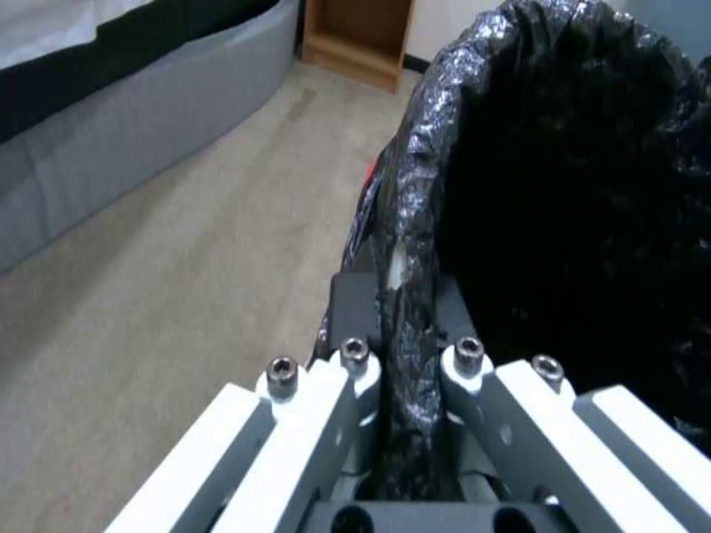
The camera is separated from pixel (249, 86) by 98.9 cm.
The z-distance from the camera to pixel (124, 297) is 56.6 cm.
Judging by eye, pixel (227, 46) is 85.9 cm from the camera.
Along the depth axis, pixel (312, 90) lies beyond pixel (309, 255) by 52.2 cm.
